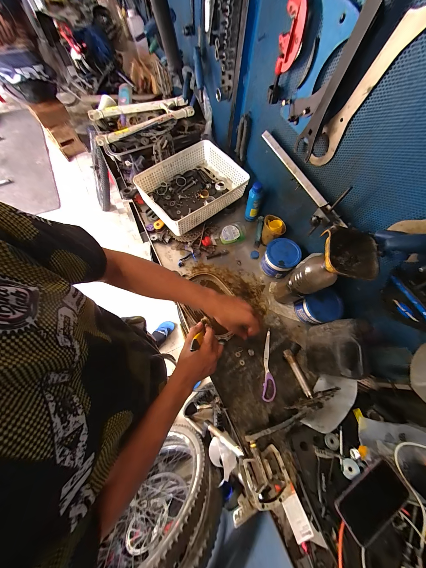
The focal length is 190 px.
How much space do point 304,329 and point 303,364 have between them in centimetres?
10.6

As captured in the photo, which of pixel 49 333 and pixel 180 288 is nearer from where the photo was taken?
pixel 49 333

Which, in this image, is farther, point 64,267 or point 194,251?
point 194,251

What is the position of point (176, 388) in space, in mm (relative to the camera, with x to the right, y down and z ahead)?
(-76, 219, 396)

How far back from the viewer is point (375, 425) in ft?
1.452

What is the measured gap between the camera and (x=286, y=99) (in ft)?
1.411

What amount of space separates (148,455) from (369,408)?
52.4 centimetres

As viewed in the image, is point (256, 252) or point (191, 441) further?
point (191, 441)

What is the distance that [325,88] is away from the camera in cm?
35.9

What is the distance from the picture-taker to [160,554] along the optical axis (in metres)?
0.580

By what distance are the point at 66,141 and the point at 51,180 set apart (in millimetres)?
407

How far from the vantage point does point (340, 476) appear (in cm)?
42.0

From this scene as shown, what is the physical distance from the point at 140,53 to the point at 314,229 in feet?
4.449

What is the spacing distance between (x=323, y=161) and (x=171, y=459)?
147.2cm

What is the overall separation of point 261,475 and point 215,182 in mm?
879

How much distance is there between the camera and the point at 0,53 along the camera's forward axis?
1.274 metres

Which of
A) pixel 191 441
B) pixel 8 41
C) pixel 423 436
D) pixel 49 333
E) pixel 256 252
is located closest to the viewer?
pixel 49 333

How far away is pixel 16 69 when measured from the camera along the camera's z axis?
135.8 cm

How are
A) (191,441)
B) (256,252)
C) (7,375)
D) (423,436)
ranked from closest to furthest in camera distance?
1. (7,375)
2. (423,436)
3. (256,252)
4. (191,441)

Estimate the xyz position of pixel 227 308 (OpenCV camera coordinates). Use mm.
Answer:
(33, 57, 439)

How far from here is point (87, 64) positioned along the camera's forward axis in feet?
3.188

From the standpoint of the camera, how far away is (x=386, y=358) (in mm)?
484

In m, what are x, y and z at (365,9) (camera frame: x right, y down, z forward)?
(0.209, -0.377, 0.260)
